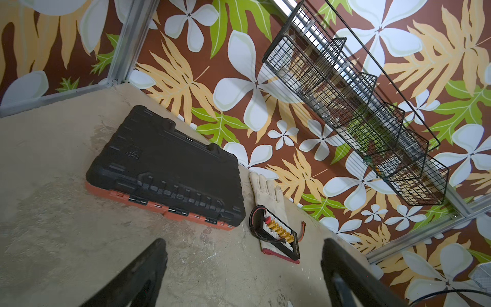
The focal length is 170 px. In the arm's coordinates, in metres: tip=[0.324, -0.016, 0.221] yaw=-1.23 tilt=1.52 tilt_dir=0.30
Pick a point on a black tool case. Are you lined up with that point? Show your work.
Black tool case: at (156, 170)
Spot straight below the gripper: below the image
Error right in the image ~ -0.063 m
Error up in the image ~ 0.172 m
Image right, in the arm's axes = (cos(yaw), sin(yaw)) = (cos(-1.23), sin(-1.23)) = (0.334, -0.942)
Image up, in the arm's axes = (-sin(yaw), cos(yaw)) = (0.942, 0.334)
Move = error right * image right + error up * image up = -0.063 * (0.334, -0.942) + 0.172 * (0.942, 0.334) = (0.141, 0.117) m
Target = tip + move = (0.324, -0.016) + (0.141, 0.117) = (0.465, 0.101) m
Distance to move = sqrt(0.141**2 + 0.117**2) = 0.183 m
Lined up (within 0.02 m)? 0.183 >= 0.02, so no
